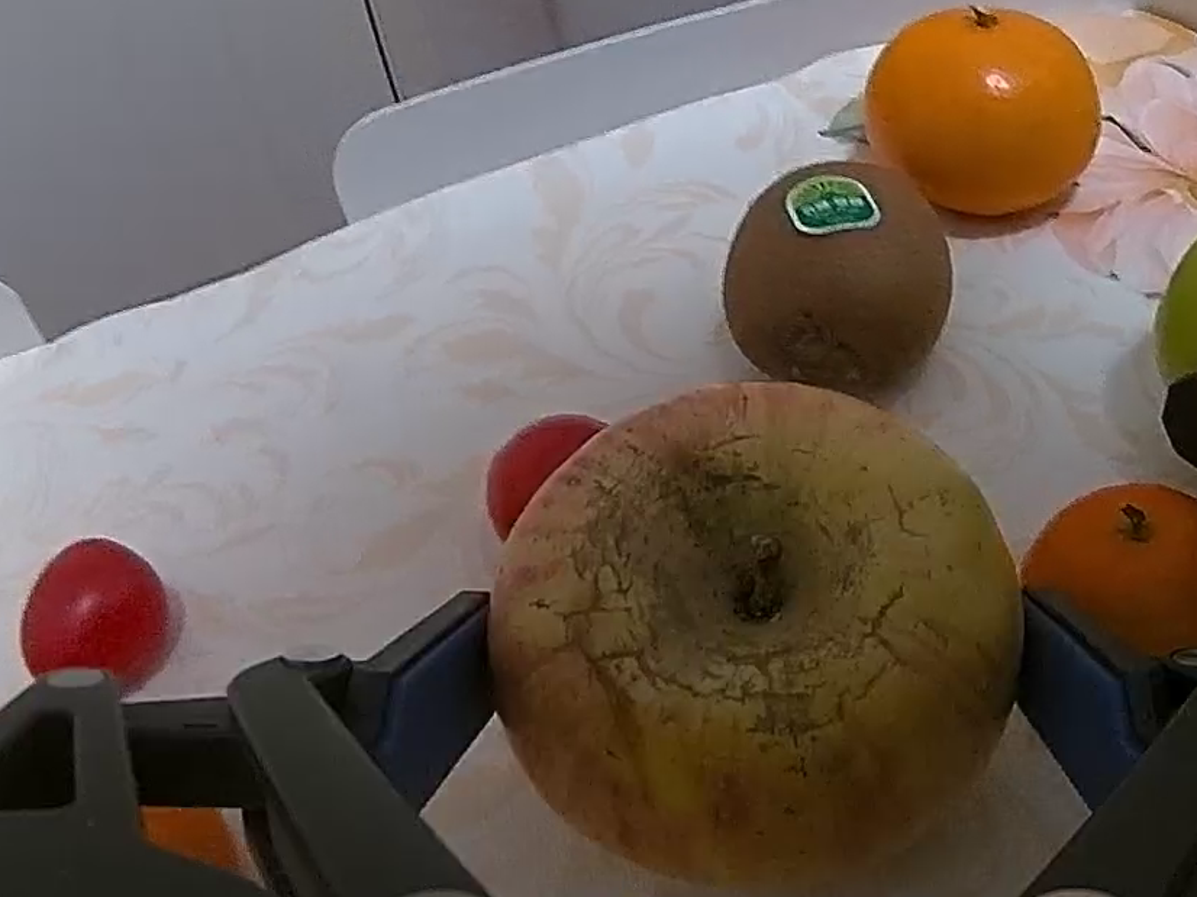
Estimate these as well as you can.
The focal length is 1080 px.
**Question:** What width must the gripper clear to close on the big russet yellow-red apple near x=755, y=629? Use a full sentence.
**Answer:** Side to side, the width of the big russet yellow-red apple near x=755, y=629 is about 66 millimetres.

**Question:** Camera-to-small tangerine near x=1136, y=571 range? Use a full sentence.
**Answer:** The estimated depth of the small tangerine near x=1136, y=571 from the camera is 161 millimetres.

